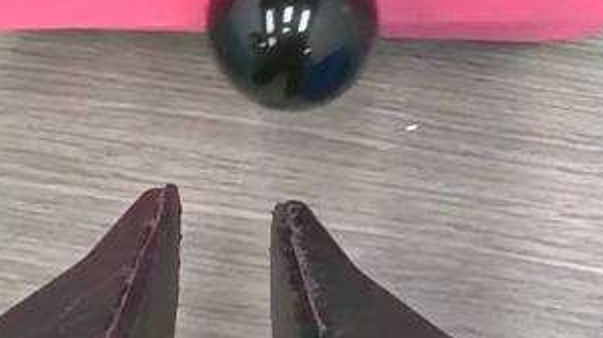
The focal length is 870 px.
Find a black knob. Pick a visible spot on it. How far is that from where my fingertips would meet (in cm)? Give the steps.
Where the fingertips would meet: pixel (219, 221), depth ≈ 14.9 cm
Black knob: pixel (293, 19), depth ≈ 14.2 cm
Ahead = object depth - fingertip depth = 14.2 - 14.9 = -0.7 cm
Right of the fingertips ≈ 1.2 cm
Down from the fingertips ≈ -3.4 cm
Total distance = sqrt(ahead^2 + right^2 + down^2) = sqrt((-0.7)^2 + 1.2^2 + (-3.4)^2) = 3.7 cm
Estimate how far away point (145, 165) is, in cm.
24.5
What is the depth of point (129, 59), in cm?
25.6
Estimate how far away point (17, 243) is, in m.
0.239
